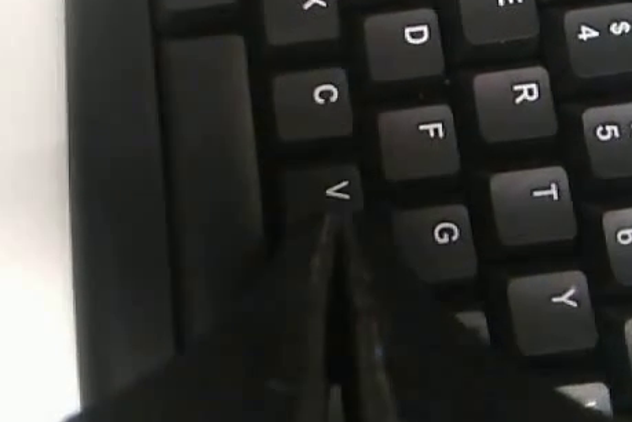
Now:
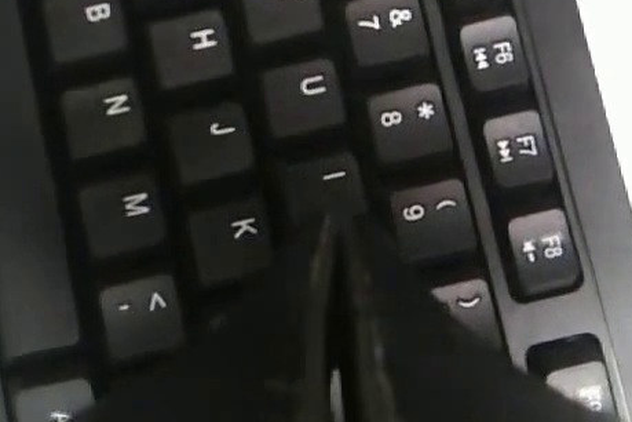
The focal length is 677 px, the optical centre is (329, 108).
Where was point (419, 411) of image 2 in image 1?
on the gripper
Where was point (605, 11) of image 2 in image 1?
out of view
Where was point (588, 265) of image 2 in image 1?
out of view
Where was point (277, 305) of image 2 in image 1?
on the gripper
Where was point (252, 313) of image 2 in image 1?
on the gripper
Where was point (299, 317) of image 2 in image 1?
on the gripper
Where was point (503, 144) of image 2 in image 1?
out of view
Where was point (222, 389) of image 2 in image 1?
on the gripper
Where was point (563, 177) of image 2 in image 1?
out of view
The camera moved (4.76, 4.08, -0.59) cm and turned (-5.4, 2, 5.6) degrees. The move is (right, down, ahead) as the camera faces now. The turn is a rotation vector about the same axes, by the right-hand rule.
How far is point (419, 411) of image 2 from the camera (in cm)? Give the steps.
Match in image 1: it moves with the camera, so can't triangulate
Depth ≈ 5.7 cm
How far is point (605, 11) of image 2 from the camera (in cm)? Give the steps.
Match in image 1: out of view, so can't triangulate
Depth ≈ 15.6 cm
